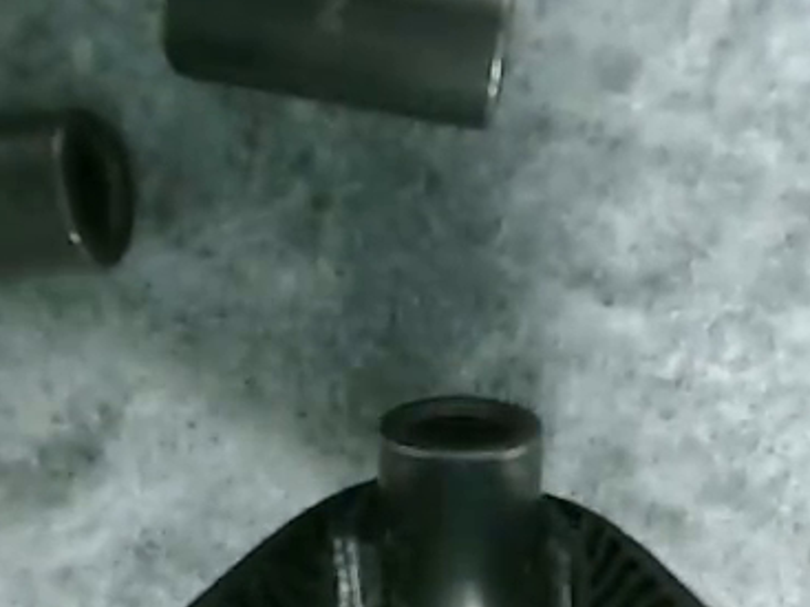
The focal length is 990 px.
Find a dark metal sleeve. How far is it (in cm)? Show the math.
Location: (457, 563)
Opposite edges: (385, 569), (544, 569)
Apparent size = 544 - 385 = 159 px
Actual size ~ 1.8 cm
Distance = focal length * actual size / apparent size = 990 * 1.8 / 159 = 11.2 cm
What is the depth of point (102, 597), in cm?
13.3
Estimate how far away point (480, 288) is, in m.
0.122
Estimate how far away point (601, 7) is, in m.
0.111
